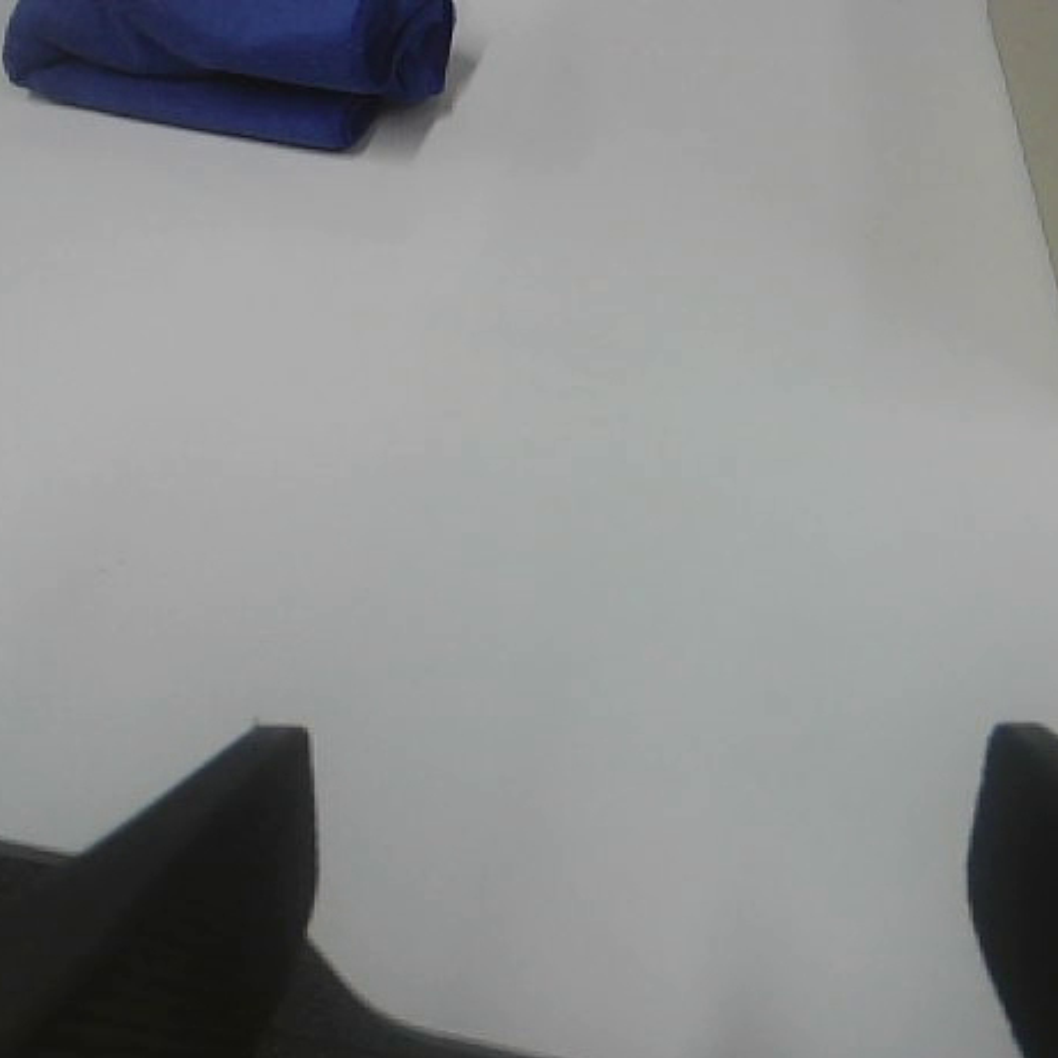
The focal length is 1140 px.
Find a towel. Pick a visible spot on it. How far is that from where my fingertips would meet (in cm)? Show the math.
Where the fingertips would meet: pixel (647, 809), depth ≈ 12.0 cm
Towel: pixel (232, 58), depth ≈ 43.8 cm
Ahead = object depth − fingertip depth = 43.8 − 12.0 = 31.8 cm
Right of the fingertips ≈ -15.6 cm
Down from the fingertips ≈ -20.3 cm
Straight-line distance = √(ahead² + right² + down²) = √(31.8² + (-15.6)² + (-20.3)²) = 40.8 cm
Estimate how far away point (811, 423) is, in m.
0.404
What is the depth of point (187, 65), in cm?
46.6
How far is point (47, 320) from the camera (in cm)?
43.2
